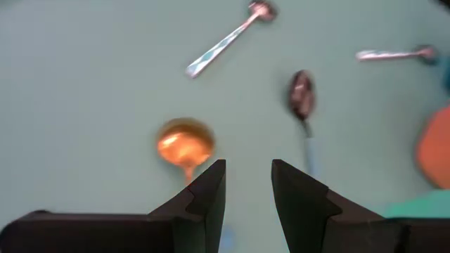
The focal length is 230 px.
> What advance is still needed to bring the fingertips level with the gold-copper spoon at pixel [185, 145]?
around 95mm
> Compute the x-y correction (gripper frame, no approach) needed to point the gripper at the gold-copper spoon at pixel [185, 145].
left 49mm, down 30mm
